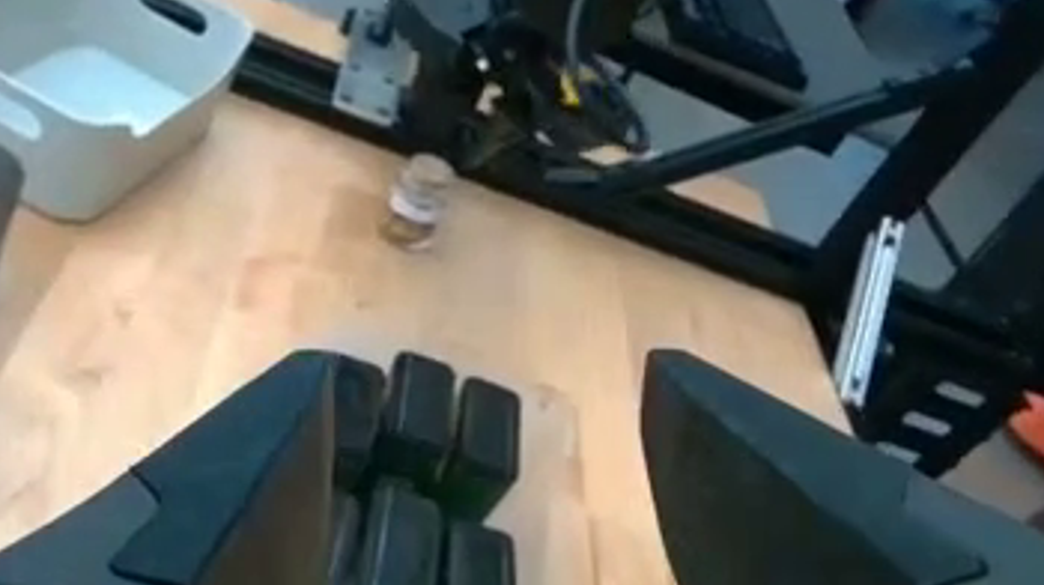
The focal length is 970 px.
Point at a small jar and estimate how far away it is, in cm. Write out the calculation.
Location: (419, 201)
Endpoints: (402, 246), (432, 156)
Span in pixels = √((432 - 402)² + (246 - 156)²) = 95 px
Real span ≈ 6.7 cm
Depth = focal length · real span / span in pixels = 970 · 6.7 / 95 = 68.4 cm
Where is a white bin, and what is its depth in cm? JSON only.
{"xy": [79, 55], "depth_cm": 70.6}
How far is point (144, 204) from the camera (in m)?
0.620
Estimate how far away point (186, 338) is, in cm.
54.5
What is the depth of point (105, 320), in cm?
53.3
